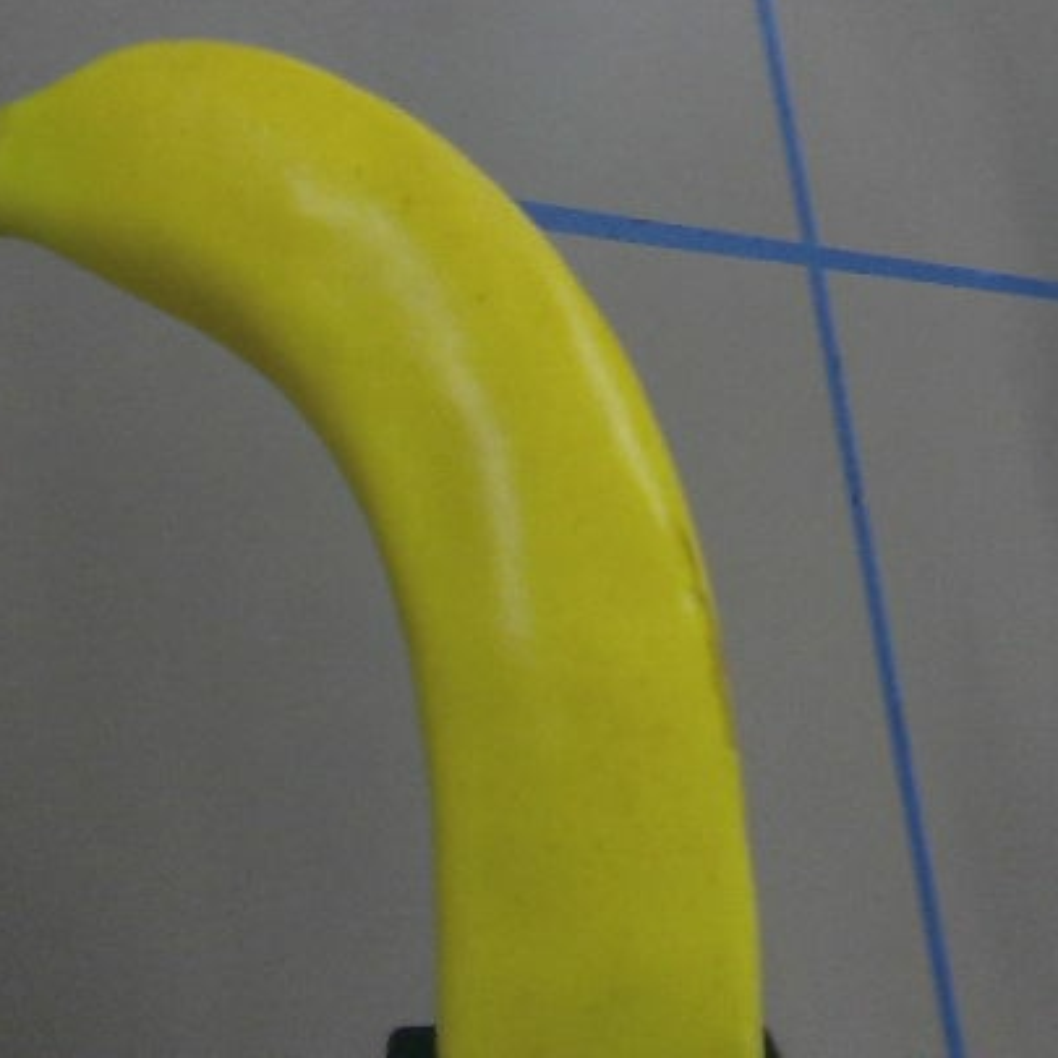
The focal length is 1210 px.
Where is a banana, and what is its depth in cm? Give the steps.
Location: (223, 181)
Edges: (69, 75), (756, 1000)
Size in the image = √((756 - 69)² + (1000 - 75)²) = 1152 px
Real size ≈ 14.4 cm
Distance from the camera = focal length · real size / size in the image = 1210 · 14.4 / 1152 = 15.1 cm
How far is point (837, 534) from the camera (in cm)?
47.6
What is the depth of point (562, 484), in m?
0.135
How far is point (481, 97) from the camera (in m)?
0.416
